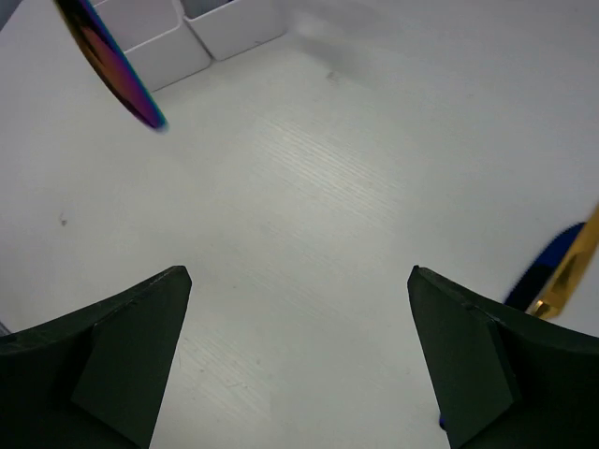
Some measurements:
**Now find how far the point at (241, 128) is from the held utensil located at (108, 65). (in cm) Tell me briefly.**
I get 23.9 cm.

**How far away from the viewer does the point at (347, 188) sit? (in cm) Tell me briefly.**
I'd say 36.8 cm.

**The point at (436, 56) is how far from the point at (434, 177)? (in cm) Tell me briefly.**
About 12.9 cm.

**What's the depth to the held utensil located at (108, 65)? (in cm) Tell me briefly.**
17.2 cm from the camera.

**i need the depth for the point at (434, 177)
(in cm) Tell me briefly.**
The point at (434, 177) sits about 35.1 cm away.

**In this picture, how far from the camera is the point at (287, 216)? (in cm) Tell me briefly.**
37.6 cm.

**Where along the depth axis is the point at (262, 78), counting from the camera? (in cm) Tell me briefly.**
That's 41.4 cm.

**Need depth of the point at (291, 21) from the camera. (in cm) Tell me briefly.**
42.0 cm or so.

